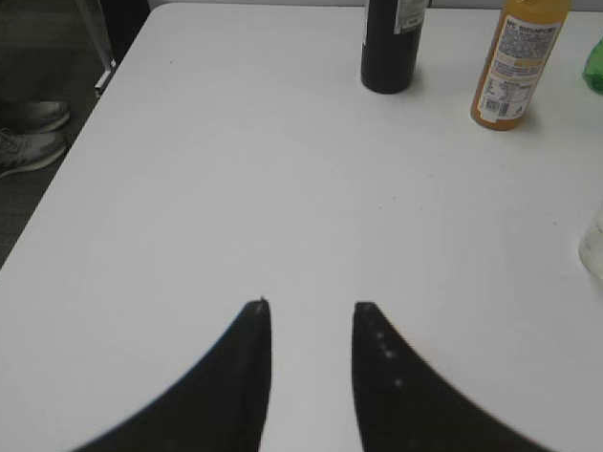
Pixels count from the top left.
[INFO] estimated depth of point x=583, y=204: 413 millimetres
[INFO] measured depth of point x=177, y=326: 354 millimetres
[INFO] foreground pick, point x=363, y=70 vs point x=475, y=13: point x=363, y=70
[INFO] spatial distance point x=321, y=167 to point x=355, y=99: 110 millimetres
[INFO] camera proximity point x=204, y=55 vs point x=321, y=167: point x=321, y=167
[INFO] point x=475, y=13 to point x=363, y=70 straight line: 215 millimetres
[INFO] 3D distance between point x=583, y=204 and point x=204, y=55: 442 millimetres
